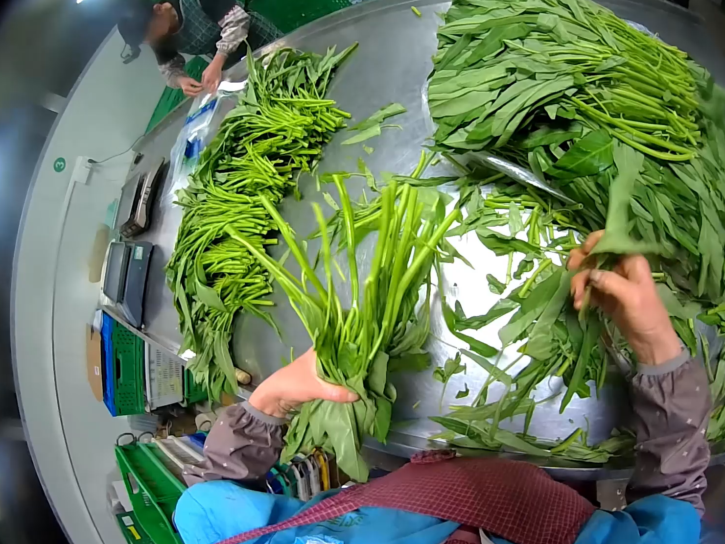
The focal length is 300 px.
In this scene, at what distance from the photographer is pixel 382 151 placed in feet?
1.783

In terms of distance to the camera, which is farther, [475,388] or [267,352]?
[267,352]

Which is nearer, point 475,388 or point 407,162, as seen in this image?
point 475,388

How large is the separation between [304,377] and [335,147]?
48.1 centimetres

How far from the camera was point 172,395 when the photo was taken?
148.4 centimetres

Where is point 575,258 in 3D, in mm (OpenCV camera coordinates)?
(191, -14, 221)

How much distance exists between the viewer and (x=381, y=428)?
33.0cm

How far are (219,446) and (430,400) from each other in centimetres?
31.3

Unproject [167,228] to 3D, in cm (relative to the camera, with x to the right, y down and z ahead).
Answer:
(-77.7, -17.8, 100.6)

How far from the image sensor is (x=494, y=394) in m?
0.383

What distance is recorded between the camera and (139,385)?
1328 mm

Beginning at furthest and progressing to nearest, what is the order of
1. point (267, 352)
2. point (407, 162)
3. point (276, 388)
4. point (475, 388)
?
point (267, 352) → point (407, 162) → point (475, 388) → point (276, 388)

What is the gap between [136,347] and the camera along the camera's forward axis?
4.388ft

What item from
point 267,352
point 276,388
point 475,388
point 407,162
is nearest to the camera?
point 276,388

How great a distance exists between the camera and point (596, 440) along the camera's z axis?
28.9cm

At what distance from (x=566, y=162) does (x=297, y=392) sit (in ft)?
1.350

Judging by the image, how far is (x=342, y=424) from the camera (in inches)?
11.85

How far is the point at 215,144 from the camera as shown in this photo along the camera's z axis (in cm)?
61.9

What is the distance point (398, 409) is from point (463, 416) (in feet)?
0.353

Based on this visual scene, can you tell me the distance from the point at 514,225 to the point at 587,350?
8.37 inches

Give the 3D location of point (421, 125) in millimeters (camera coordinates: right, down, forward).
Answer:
(110, -282, 519)

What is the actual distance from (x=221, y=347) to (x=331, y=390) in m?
0.419
